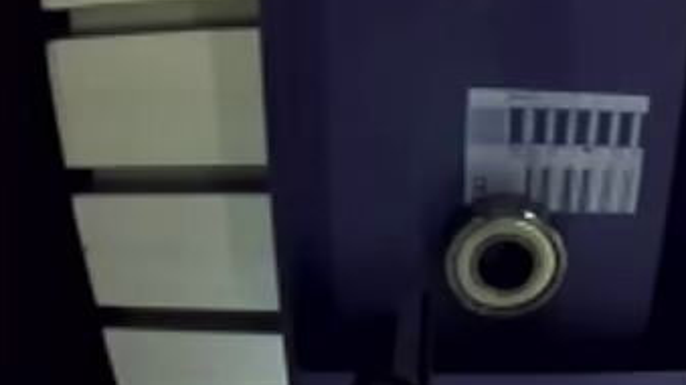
Is the gap between the camera and the dark blue tray at (x=399, y=47) smaller than 40 centimetres?
yes
Distance of the bearing at (x=504, y=258) relative to the white label at (x=555, y=150)? Report lengths in cm. Say it as you would aloud.
three centimetres
Give the depth of the white label at (x=555, y=150) relative to the camera. Report lengths in cm. Say it as you would aloud.
twenty-one centimetres
camera to the bearing at (x=504, y=258) distance pls
Report lengths in cm. Say it as you would aloud.
twenty-two centimetres
